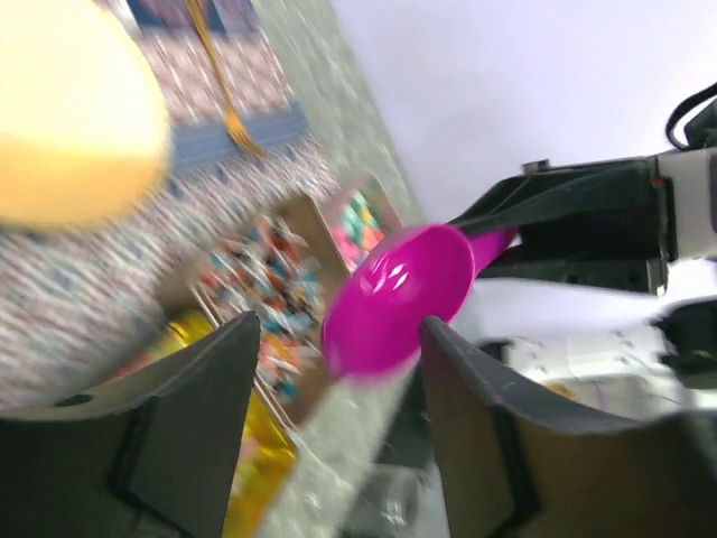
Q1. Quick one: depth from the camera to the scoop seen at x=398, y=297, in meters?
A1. 0.240 m.

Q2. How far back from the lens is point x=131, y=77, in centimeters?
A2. 37.7 cm.

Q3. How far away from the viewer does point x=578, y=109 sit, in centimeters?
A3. 70.3 cm.

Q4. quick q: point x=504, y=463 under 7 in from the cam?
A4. Yes.

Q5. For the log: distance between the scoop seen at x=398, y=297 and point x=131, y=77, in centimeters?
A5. 31.5 cm.

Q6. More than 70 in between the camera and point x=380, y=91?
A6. No.

